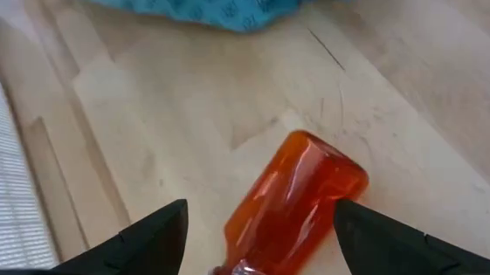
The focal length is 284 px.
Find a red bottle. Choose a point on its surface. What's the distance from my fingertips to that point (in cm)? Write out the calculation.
Where the fingertips would meet: pixel (262, 209), depth ~ 11.0 cm
Red bottle: pixel (291, 214), depth ~ 12.9 cm
Ahead = object depth - fingertip depth = 12.9 - 11.0 = 1.9 cm
Right of the fingertips ~ 1.5 cm
Down from the fingertips ~ 0.6 cm
Distance = sqrt(ahead**2 + right**2 + down**2) = sqrt(1.9**2 + 1.5**2 + 0.6**2) = 2.5 cm
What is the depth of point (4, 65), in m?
0.292
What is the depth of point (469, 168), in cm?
12.8
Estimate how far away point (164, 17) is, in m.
0.216
